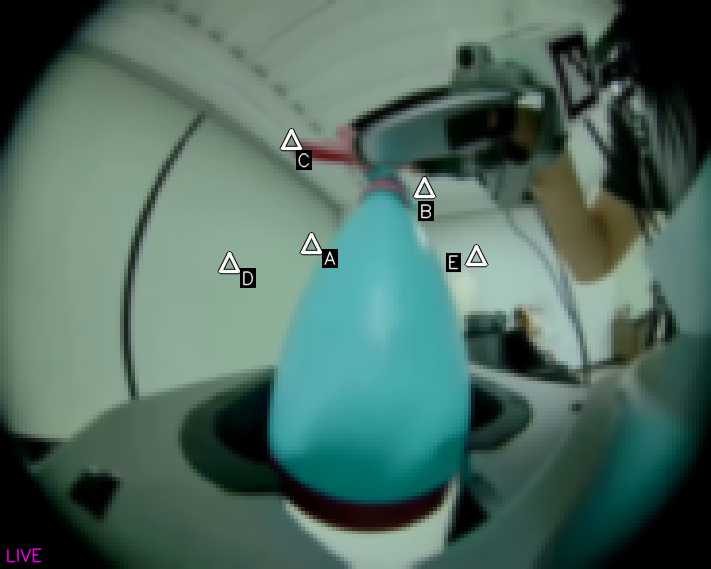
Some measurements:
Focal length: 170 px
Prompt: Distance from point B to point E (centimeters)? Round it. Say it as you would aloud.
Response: One hundred twenty-six centimetres

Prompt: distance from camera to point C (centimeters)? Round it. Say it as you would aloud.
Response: One hundred thirteen centimetres

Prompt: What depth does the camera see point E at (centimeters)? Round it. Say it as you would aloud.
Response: Two hundred twenty-four centimetres

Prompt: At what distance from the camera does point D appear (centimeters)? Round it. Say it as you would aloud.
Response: Ninety-one centimetres

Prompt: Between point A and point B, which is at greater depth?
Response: Point B

